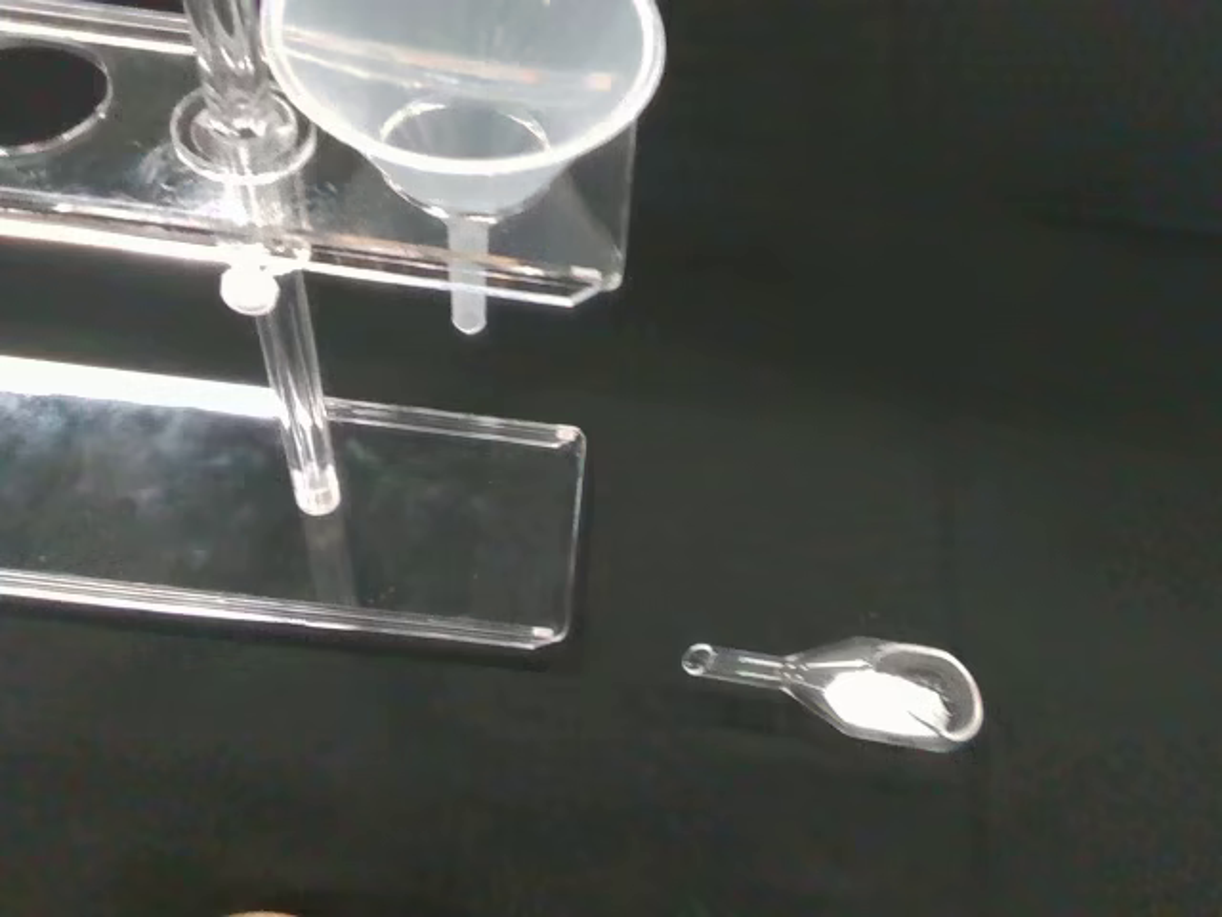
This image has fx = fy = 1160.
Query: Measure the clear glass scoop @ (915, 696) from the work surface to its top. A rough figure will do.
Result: 2 cm
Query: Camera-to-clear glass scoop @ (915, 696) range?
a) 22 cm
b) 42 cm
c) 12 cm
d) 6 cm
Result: b
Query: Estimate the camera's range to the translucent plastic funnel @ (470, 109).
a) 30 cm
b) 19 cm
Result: a
